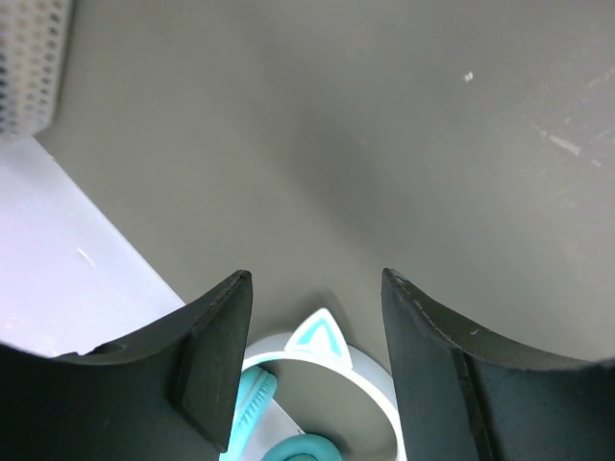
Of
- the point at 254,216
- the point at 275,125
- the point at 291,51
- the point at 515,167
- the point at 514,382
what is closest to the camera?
the point at 514,382

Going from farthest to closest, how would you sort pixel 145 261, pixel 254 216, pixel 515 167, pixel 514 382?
pixel 145 261 > pixel 254 216 > pixel 515 167 > pixel 514 382

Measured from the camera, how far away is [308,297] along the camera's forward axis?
0.304 meters

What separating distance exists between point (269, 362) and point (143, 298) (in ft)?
0.515

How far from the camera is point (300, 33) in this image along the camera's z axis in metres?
0.220

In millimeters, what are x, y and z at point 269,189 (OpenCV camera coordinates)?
(-31, -30, 275)

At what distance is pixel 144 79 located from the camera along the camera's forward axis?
0.918 ft

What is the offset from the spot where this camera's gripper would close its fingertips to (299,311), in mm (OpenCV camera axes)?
(-12, 48, 165)

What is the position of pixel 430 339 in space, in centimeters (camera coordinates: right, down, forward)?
(2.7, 2.5, 8.5)

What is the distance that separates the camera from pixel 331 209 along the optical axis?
0.262 meters

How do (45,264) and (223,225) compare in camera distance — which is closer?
(223,225)

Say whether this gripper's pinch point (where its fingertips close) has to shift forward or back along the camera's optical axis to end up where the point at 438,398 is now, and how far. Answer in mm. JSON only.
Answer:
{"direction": "back", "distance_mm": 70}

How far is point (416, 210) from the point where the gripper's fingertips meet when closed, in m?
0.114

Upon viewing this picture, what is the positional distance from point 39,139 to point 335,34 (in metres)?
0.314

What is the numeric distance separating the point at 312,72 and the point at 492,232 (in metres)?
0.145

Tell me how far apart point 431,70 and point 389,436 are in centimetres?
29.9

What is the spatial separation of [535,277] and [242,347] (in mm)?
184

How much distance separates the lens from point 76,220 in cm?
39.3

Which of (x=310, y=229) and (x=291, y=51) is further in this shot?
(x=310, y=229)

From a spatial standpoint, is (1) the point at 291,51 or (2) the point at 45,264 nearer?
(1) the point at 291,51

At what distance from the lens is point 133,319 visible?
40.6cm

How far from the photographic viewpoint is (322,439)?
36.1cm

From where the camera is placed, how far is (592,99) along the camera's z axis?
0.178 m

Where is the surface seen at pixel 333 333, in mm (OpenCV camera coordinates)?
(16, 75, 276)

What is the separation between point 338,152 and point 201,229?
146 millimetres

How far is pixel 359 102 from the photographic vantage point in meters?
0.223

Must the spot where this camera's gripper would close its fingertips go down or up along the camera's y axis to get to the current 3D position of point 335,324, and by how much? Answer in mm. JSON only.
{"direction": "down", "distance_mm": 49}
